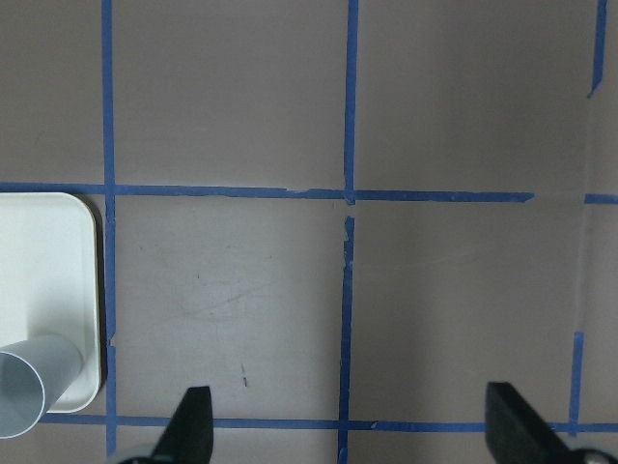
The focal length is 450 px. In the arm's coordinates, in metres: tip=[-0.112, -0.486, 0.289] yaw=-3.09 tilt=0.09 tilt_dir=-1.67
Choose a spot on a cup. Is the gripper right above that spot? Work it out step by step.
Cup: at (40, 366)
Going straight down, the gripper lands at: (322, 282)
Gap right in the picture ≈ -0.247 m
Gap up in the picture ≈ -0.058 m
Picture right, in the arm's axes = (cos(yaw), sin(yaw)) = (cos(-3.09), sin(-3.09)) = (-0.999, -0.052)
Picture up, in the arm's axes = (-sin(yaw), cos(yaw)) = (0.052, -0.999)
Move = gap right × picture right + gap up × picture up = -0.247 × (-0.999, -0.052) + (-0.058) × (0.052, -0.999) = (0.244, 0.071) m
Goal = tip + move = (-0.112, -0.486) + (0.244, 0.071) = (0.132, -0.415) m
Distance to move = √(0.244² + 0.071²) = 0.254 m
Lined up (within 0.02 m)? 0.254 ≥ 0.02, so no
